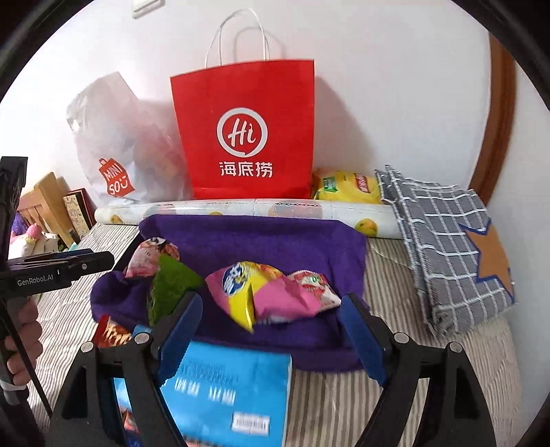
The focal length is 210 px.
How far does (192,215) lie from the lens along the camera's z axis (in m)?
0.338

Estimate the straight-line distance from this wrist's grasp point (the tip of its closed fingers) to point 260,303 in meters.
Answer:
0.069

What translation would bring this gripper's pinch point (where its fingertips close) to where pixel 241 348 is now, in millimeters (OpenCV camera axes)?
(-27, 55, 30)

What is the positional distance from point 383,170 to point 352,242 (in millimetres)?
246

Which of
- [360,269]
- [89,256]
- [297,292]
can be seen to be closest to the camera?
[89,256]

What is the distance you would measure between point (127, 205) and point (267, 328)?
0.374m

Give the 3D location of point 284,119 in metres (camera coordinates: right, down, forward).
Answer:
(0.019, -0.175, 0.274)

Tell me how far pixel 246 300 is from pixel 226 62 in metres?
0.413

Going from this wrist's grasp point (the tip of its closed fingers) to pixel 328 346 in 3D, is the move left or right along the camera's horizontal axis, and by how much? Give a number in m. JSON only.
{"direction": "right", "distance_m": 0.059}

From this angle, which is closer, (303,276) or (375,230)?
(303,276)

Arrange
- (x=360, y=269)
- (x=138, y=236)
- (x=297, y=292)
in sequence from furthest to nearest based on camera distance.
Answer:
(x=138, y=236), (x=360, y=269), (x=297, y=292)

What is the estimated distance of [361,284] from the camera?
226 millimetres

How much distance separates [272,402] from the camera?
0.120 meters

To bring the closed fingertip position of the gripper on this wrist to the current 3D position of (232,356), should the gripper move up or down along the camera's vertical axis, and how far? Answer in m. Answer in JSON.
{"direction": "down", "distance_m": 0.057}

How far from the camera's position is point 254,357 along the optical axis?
15.0 centimetres

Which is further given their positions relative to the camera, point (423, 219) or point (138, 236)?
point (138, 236)

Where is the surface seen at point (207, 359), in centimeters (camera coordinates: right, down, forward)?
(-5.2, 9.7, 14.5)

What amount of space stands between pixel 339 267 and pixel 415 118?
1.186 ft

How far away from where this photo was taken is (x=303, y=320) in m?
0.226

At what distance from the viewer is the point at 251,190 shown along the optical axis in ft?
1.209

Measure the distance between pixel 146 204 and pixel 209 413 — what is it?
0.375 meters

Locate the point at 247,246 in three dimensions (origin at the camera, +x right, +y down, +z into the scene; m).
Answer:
(-0.037, 0.011, 0.321)

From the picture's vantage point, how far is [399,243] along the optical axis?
0.323 metres

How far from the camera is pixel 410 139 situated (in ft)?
1.138

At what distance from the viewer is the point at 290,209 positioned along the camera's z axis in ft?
1.069

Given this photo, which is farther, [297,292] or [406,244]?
[406,244]

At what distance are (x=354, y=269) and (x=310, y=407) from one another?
167mm
